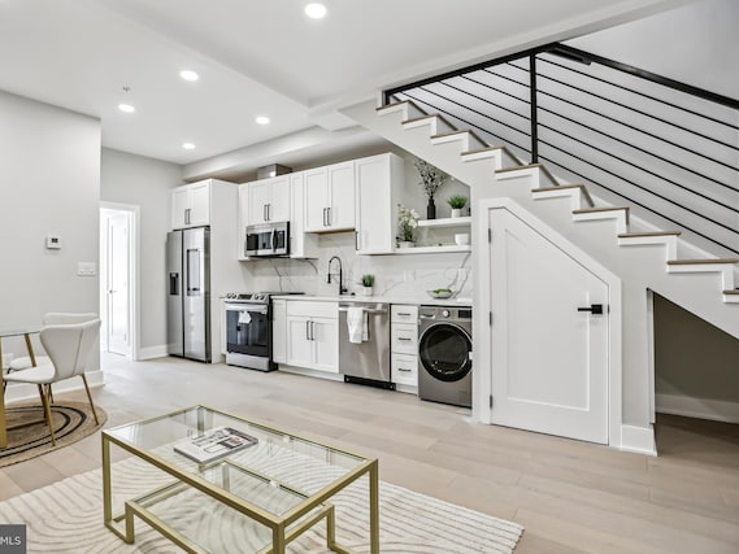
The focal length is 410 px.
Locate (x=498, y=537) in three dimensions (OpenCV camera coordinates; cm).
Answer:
(55, 112, 179)

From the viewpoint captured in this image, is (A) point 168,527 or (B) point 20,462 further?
(B) point 20,462

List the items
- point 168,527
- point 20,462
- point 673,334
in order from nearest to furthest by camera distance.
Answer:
point 168,527 → point 20,462 → point 673,334

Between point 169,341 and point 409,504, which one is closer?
point 409,504

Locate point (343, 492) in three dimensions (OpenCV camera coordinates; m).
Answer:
(-0.14, 1.13, 2.15)

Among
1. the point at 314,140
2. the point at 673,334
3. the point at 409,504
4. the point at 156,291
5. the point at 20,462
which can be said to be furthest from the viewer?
the point at 156,291

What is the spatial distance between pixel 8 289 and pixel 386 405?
363cm

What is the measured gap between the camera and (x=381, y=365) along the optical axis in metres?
4.13

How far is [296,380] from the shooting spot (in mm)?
4523

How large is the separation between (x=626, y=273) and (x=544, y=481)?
4.75 ft

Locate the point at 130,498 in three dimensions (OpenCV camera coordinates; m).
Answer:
(-1.22, 1.13, 2.03)

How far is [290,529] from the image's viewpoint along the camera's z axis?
5.38 ft

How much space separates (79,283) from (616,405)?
193 inches

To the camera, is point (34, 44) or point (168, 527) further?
point (34, 44)

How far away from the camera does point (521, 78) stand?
4.12m

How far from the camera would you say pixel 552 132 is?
3921 mm

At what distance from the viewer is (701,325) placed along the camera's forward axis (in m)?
3.38

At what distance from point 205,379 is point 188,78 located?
3040 mm

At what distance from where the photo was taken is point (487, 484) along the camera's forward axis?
2.27 m

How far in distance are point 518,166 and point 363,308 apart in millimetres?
1948

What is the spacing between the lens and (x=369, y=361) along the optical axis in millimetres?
4199

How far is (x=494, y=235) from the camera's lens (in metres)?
3.18

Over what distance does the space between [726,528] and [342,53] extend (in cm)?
371
